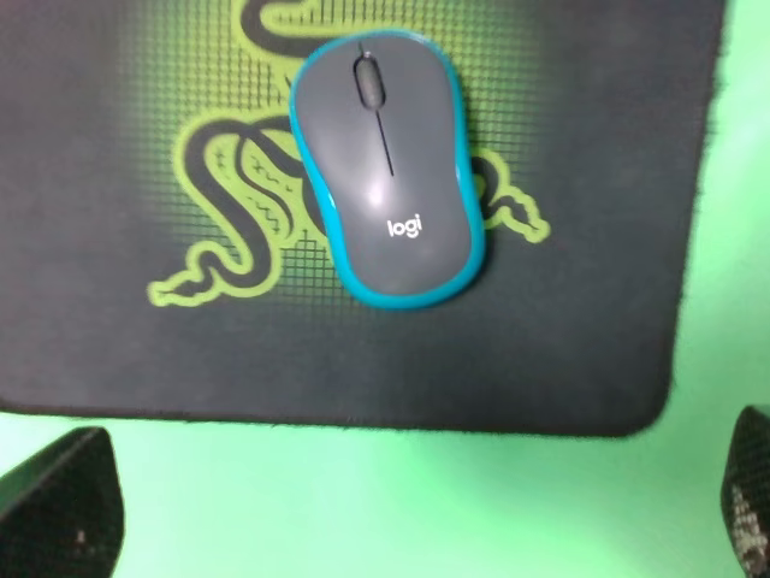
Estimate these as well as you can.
the mouse at 375,101 camera range	24cm
TCP correction for the mouse at 375,101	left by 1cm / up by 4cm
